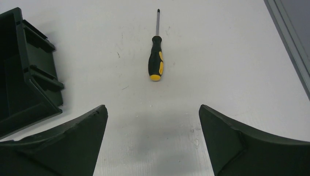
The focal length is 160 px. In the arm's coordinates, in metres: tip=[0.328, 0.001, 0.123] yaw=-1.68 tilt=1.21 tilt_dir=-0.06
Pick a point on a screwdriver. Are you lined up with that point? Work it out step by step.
Screwdriver: at (155, 59)
Spot straight below the gripper: (162, 122)
Gap right in the image ≈ -0.008 m
Gap up in the image ≈ 0.102 m
Image right, in the arm's axes = (cos(yaw), sin(yaw)) = (cos(-1.68), sin(-1.68)) = (-0.109, -0.994)
Image up, in the arm's axes = (-sin(yaw), cos(yaw)) = (0.994, -0.109)
Move = gap right * image right + gap up * image up = -0.008 * (-0.109, -0.994) + 0.102 * (0.994, -0.109) = (0.102, -0.003) m
New position = tip + move = (0.328, 0.001) + (0.102, -0.003) = (0.430, -0.002) m
Distance to move = sqrt(0.102^2 + (-0.003)^2) = 0.102 m
Lined up (within 0.02 m)? 0.102 >= 0.02, so no
